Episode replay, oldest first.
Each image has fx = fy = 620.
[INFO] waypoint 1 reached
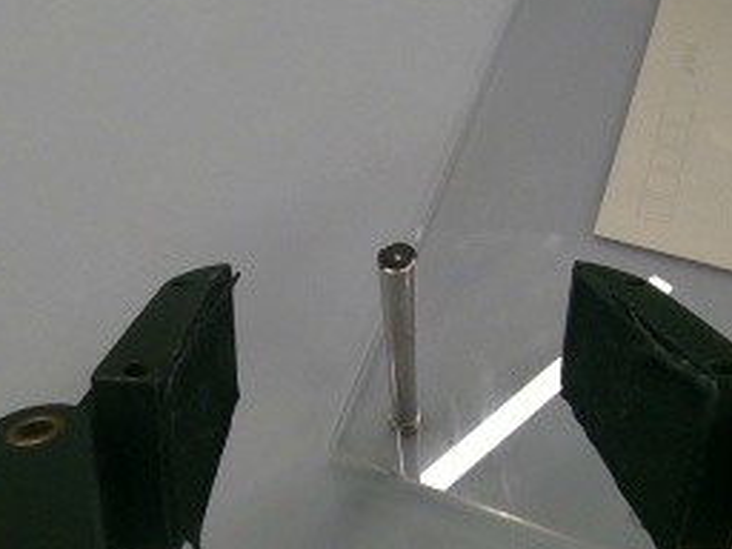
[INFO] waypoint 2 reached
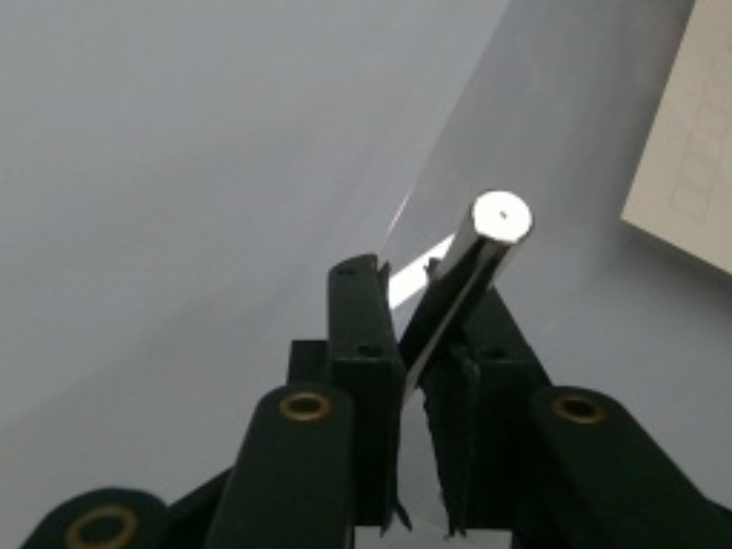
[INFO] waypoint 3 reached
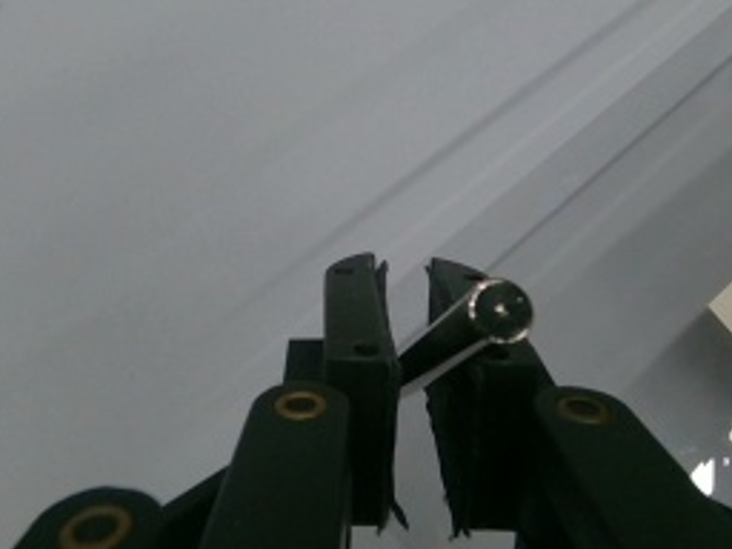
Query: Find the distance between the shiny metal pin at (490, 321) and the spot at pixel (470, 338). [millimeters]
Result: 4
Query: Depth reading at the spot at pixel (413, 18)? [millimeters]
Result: 202
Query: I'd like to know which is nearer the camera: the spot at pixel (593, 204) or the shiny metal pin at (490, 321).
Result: shiny metal pin at (490, 321)
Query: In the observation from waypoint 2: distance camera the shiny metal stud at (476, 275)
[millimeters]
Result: 77
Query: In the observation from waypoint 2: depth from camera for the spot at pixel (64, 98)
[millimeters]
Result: 177
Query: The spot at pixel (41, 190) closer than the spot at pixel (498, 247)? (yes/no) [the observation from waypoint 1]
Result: no
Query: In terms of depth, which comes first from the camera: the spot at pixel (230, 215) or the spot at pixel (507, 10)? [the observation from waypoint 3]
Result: spot at pixel (230, 215)
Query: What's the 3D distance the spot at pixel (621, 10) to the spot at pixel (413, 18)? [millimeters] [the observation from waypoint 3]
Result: 71
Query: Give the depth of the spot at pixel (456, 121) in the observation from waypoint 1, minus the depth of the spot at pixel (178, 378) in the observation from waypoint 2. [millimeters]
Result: 74
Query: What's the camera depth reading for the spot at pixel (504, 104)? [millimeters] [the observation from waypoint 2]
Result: 194
